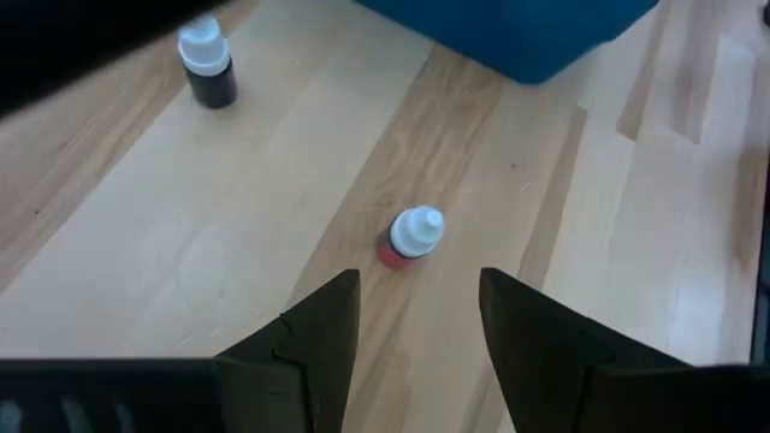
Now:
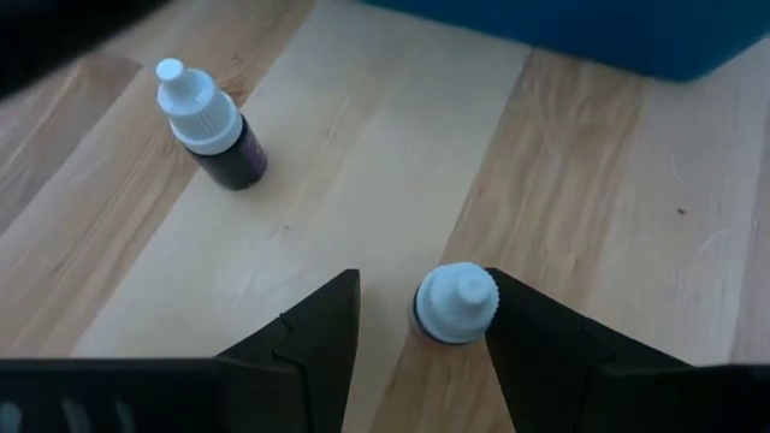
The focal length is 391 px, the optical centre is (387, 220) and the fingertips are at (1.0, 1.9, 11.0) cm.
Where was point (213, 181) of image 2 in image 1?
[195, 98]
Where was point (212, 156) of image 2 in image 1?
[203, 77]
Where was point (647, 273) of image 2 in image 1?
[487, 200]
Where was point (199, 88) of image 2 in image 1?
[209, 28]
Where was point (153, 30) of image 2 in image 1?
out of view
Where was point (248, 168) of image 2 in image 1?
[226, 92]
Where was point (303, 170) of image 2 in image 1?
[263, 104]
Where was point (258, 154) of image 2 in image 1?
[234, 84]
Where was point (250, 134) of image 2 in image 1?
[232, 68]
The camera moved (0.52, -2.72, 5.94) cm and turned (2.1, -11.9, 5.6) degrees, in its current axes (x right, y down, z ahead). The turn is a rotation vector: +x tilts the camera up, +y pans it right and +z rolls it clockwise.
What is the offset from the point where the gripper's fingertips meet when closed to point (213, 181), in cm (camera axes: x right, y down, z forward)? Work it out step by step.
In image 1: (195, 98)
Lens distortion: small
Corrected for the turn = (195, 98) rotated by (-2.1, 11.9, -5.6) degrees = (280, 136)
Disparity in x = 280 - 213 = 67 px
Pixels from centre = 280 - 387 = -107 px
Depth = (focal length · move right - pixels from centre · move ahead) / disparity = (391 · 0.52 - (-107) · 5.94) / 67 = (203.32 - (-635.58)) / 67 = 838.9 / 67 = 12.5 cm
Right of the camera = (x - centre x) · depth / focal length = (213 - 387) · 12.5 / 391 = -5.6 cm
Down from the camera = (y - centre y) · depth / focal length = (181 - 220) · 12.5 / 391 = -1.2 cm
From the fingertips = (right, down, depth) - fingertips = (-5.6, -1.2, 12.5) - (1.0, 1.9, 11.0) = (-6.6, -3.1, 1.5) cm
Is that point where the fingertips would close? no
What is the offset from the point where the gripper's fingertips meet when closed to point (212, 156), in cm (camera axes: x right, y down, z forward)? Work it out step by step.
In image 1: (203, 77)
Lens distortion: small
Corrected for the turn = (203, 77) rotated by (-2.1, 11.9, -5.6) degrees = (285, 116)
Disparity in x = 285 - 212 = 73 px
Pixels from centre = 285 - 387 = -102 px
Depth = (focal length · move right - pixels from centre · move ahead) / disparity = (391 · 0.52 - (-102) · 5.94) / 73 = (203.32 - (-605.88)) / 73 = 809.2 / 73 = 11.1 cm
Right of the camera = (x - centre x) · depth / focal length = (212 - 387) · 11.1 / 391 = -5.0 cm
Down from the camera = (y - centre y) · depth / focal length = (156 - 220) · 11.1 / 391 = -1.8 cm
From the fingertips = (right, down, depth) - fingertips = (-5.0, -1.8, 11.1) - (1.0, 1.9, 11.0) = (-6.0, -3.7, 0.1) cm
Is that point where the fingertips would close? no
